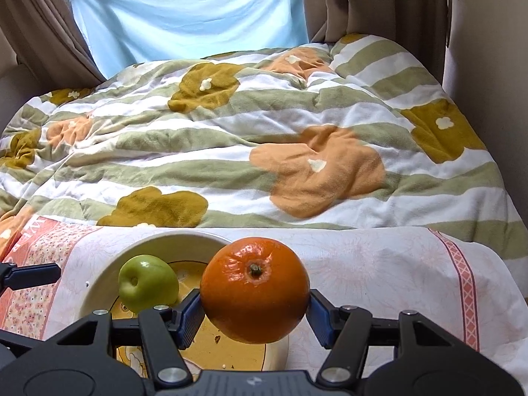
[request] Quick one: is the smaller orange at (254, 286) closer to the lens than the green apple, or farther?
[reply] closer
[request] In the wrist camera image, does the green apple need to be moved right or left to be at the smaller orange at (254, 286)?
[reply] right
[request] I'm curious, is the smaller orange at (254, 286) wider than 83 mm? (Y/N)
[reply] N
